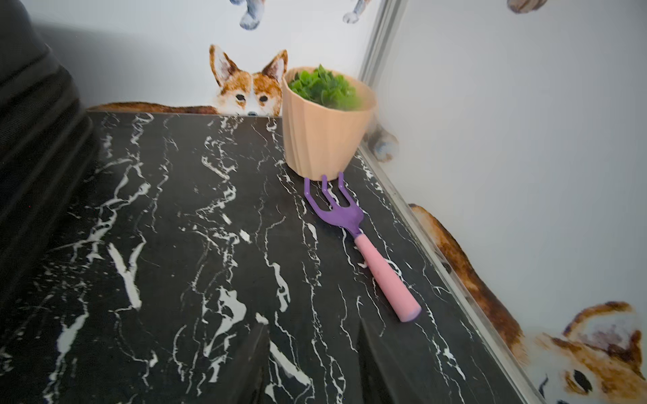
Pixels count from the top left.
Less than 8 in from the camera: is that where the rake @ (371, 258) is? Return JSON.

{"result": false}

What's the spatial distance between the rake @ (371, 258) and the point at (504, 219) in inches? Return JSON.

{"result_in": 7.3}

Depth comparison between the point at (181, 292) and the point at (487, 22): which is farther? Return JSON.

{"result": "point at (487, 22)"}

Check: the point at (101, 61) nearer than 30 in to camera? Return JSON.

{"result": true}

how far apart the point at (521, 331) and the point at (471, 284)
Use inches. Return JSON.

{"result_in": 2.8}

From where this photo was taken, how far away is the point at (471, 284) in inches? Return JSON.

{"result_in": 13.3}

